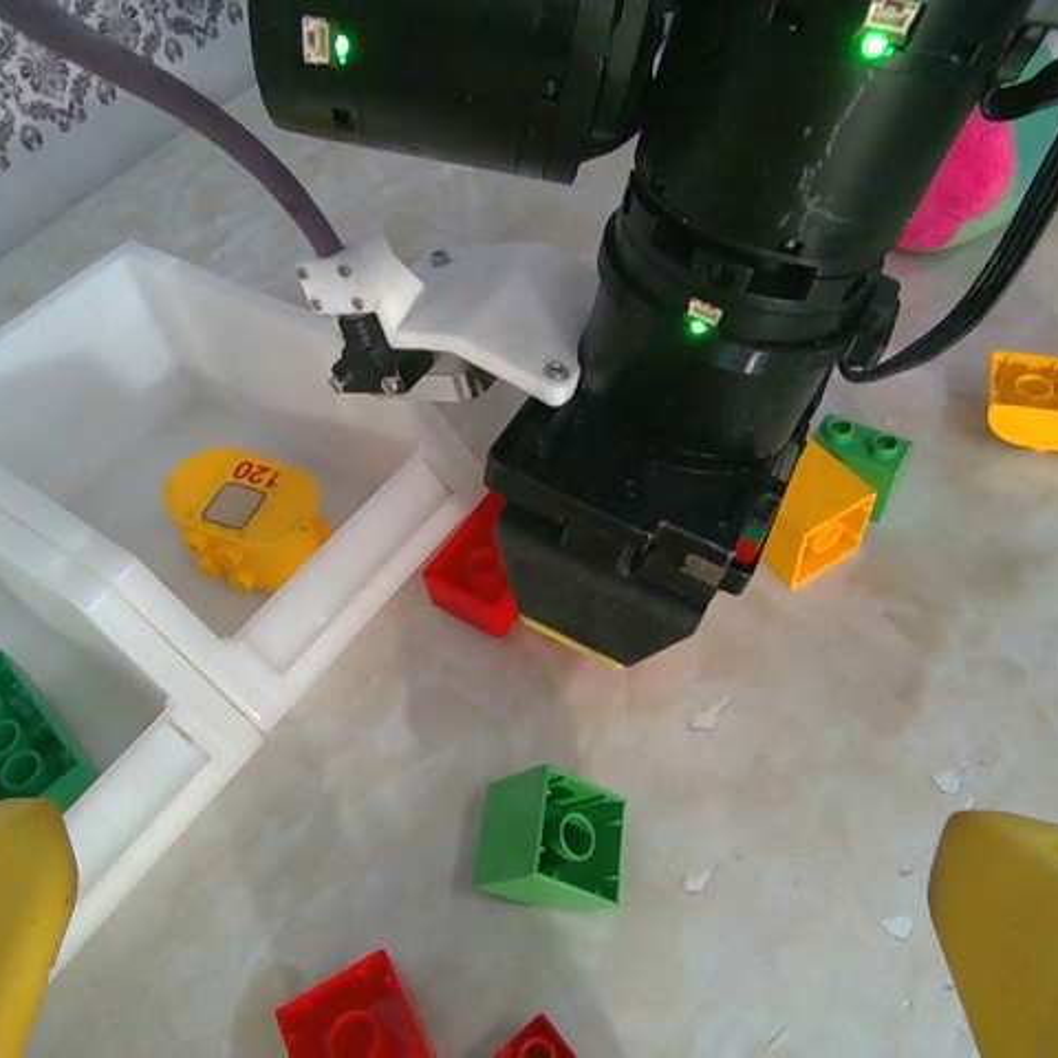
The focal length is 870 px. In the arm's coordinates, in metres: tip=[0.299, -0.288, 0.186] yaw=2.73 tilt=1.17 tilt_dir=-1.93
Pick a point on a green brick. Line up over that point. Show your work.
Green brick: at (5, 726)
Where the gripper would land: below the picture
Error right in the picture ≈ -0.181 m
Error up in the picture ≈ 0.101 m
Picture right, in the arm's axes = (cos(yaw), sin(yaw)) = (cos(2.73), sin(2.73)) = (-0.916, 0.400)
Picture up, in the arm's axes = (-sin(yaw), cos(yaw)) = (-0.400, -0.916)
Move = error right × picture right + error up × picture up = -0.181 × (-0.916, 0.400) + 0.101 × (-0.400, -0.916) = (0.125, -0.165) m
New position = tip + move = (0.299, -0.288) + (0.125, -0.165) = (0.424, -0.453) m
Length of the move = √(0.125² + (-0.165)²) = 0.207 m
Lined up before moving (within 0.02 m)? 0.207 ≥ 0.02, so no
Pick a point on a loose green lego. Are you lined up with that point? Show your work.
Loose green lego: at (552, 832)
Where the gripper would land: below the picture
Error right in the picture ≈ -0.002 m
Error up in the picture ≈ 0.059 m
Picture right, in the arm's axes = (cos(yaw), sin(yaw)) = (cos(2.73), sin(2.73)) = (-0.916, 0.400)
Picture up, in the arm's axes = (-sin(yaw), cos(yaw)) = (-0.400, -0.916)
Move = error right × picture right + error up × picture up = -0.002 × (-0.916, 0.400) + 0.059 × (-0.400, -0.916) = (-0.022, -0.055) m
New position = tip + move = (0.299, -0.288) + (-0.022, -0.055) = (0.277, -0.343) m
Length of the move = √((-0.022)² + (-0.055)²) = 0.059 m
Lined up (within 0.02 m)? 0.059 ≥ 0.02, so no
